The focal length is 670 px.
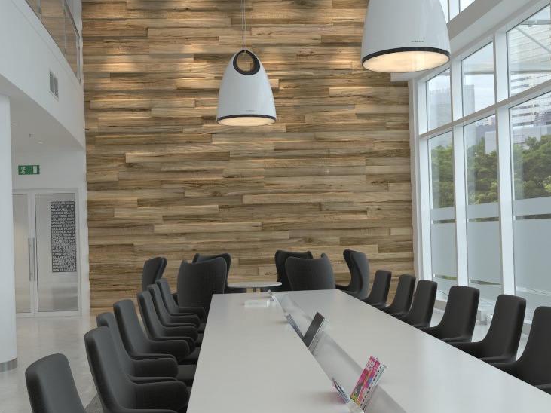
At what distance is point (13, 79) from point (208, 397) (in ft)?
17.8

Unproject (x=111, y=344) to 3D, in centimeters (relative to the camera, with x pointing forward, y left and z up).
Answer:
(361, 88, -75)

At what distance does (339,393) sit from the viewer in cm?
272

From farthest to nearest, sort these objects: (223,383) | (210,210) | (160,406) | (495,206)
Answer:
(210,210) → (495,206) → (160,406) → (223,383)

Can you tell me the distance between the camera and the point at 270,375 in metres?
3.29

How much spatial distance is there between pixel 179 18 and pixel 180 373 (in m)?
9.38

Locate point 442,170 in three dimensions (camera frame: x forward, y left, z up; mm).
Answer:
(11908, -3002, 642)

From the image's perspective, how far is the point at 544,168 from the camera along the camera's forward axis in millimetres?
8511

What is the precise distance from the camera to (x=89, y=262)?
1255 centimetres

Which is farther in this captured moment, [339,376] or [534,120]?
[534,120]

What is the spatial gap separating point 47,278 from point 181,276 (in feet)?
17.0

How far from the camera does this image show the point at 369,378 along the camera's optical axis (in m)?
3.07

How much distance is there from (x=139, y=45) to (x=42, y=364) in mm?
10894

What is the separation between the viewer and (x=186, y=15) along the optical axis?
42.1 ft

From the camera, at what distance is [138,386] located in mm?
3690

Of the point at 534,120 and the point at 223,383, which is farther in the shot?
the point at 534,120

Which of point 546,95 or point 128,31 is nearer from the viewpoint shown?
point 546,95

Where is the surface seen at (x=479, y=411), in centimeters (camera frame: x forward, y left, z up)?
(251, -78, -78)

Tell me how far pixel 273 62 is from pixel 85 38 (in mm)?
3542

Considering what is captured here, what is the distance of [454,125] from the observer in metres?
11.0

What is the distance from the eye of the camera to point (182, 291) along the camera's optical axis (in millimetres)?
8484

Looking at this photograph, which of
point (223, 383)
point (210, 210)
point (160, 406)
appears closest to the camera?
point (223, 383)

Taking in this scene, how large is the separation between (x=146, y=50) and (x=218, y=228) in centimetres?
360
